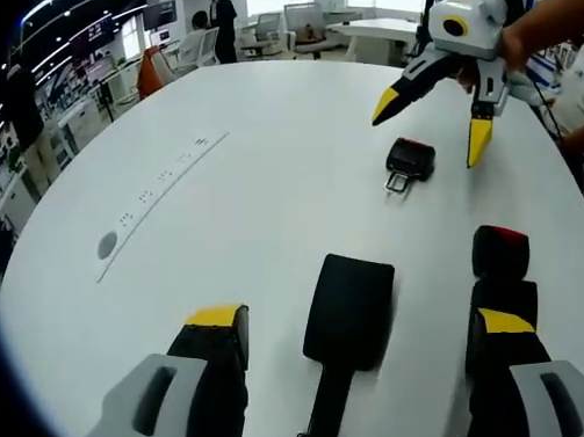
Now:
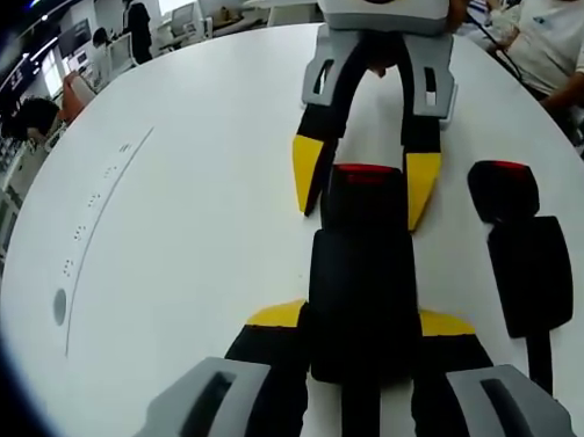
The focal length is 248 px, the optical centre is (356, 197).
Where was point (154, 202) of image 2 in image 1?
[228, 189]
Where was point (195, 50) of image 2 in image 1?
[280, 66]
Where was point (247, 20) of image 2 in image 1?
[329, 42]
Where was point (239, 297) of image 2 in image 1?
[281, 275]
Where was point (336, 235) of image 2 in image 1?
moved
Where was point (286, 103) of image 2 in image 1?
[352, 138]
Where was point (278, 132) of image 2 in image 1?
[341, 162]
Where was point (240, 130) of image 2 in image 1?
[311, 152]
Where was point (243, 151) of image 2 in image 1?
[310, 170]
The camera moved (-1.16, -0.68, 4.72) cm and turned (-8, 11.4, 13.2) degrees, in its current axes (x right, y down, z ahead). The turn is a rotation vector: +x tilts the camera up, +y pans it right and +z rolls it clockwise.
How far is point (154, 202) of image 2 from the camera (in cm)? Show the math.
Match in image 1: (228, 189)
Lens distortion: too large to triangulate
Estimated depth: about 16.1 cm
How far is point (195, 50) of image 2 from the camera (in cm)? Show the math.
Match in image 1: (280, 66)
Lens distortion: too large to triangulate
Estimated depth: about 43.4 cm
